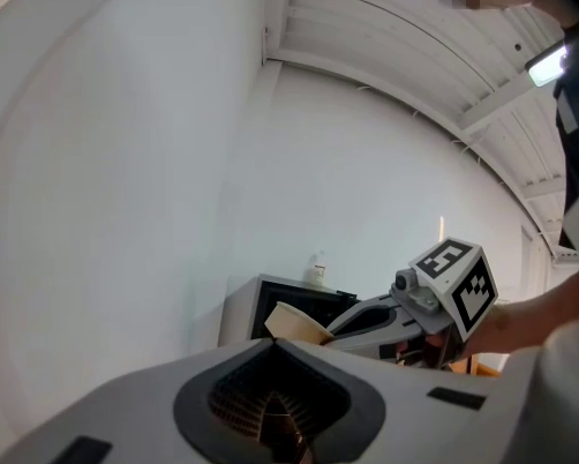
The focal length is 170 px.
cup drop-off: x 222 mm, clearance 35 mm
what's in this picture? A hand-held gripper with black and white markers on it holds a tan cup in a white-walled room, near a dark-fronted appliance that looks like a microwave.
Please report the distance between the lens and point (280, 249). 39.4 inches
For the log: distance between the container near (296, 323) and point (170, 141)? 21.6 inches
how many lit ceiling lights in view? one
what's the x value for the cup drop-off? 222 mm
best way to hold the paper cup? gently by the sides, don't crush it
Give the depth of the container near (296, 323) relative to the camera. 7.4 inches
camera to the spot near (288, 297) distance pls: 27.2 inches
